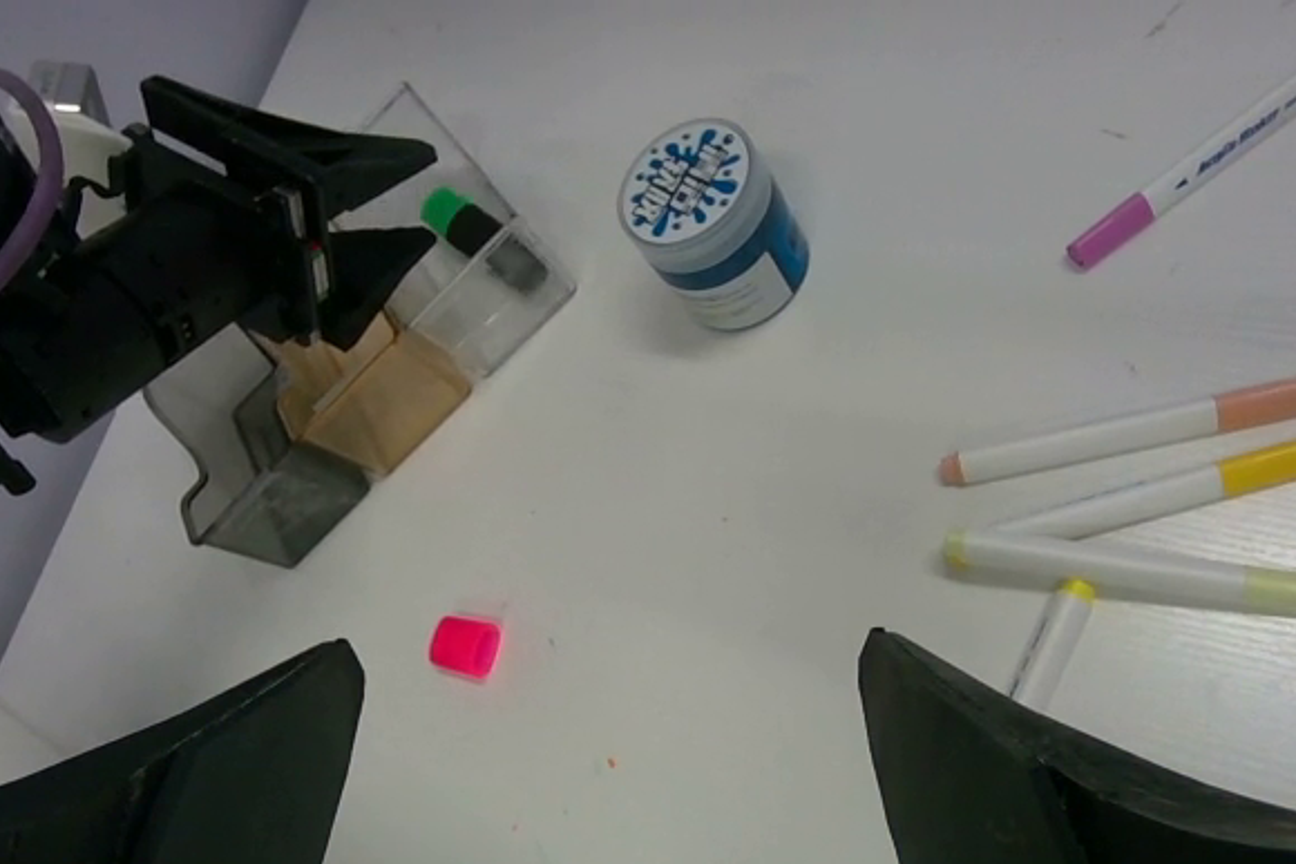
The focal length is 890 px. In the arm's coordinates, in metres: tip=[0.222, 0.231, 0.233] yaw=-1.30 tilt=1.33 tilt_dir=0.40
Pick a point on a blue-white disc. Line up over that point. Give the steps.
Blue-white disc: at (713, 199)
Going straight down, the gripper lands at: (909, 803)
Gap right in the image ≈ -0.028 m
Gap up in the image ≈ 0.230 m
Image right, in the arm's axes = (cos(yaw), sin(yaw)) = (cos(-1.30), sin(-1.30)) = (0.267, -0.964)
Image up, in the arm's axes = (-sin(yaw), cos(yaw)) = (0.964, 0.267)
Move = gap right × image right + gap up × image up = -0.028 × (0.267, -0.964) + 0.230 × (0.964, 0.267) = (0.214, 0.088) m
New position = tip + move = (0.222, 0.231) + (0.214, 0.088) = (0.436, 0.319) m
Distance to move = √(0.214² + 0.088²) = 0.231 m
Lined up to begin with (within 0.02 m)? 0.231 ≥ 0.02, so no
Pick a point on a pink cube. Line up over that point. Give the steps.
Pink cube: at (468, 644)
Going straight down, the gripper lands at: (909, 803)
Gap right in the image ≈ -0.191 m
Gap up in the image ≈ 0.086 m
Image right, in the arm's axes = (cos(yaw), sin(yaw)) = (cos(-1.30), sin(-1.30)) = (0.267, -0.964)
Image up, in the arm's axes = (-sin(yaw), cos(yaw)) = (0.964, 0.267)
Move = gap right × image right + gap up × image up = -0.191 × (0.267, -0.964) + 0.086 × (0.964, 0.267) = (0.032, 0.207) m
New position = tip + move = (0.222, 0.231) + (0.032, 0.207) = (0.254, 0.438) m
Distance to move = √(0.032² + 0.207²) = 0.209 m
Lined up to begin with (within 0.02 m)? 0.209 ≥ 0.02, so no
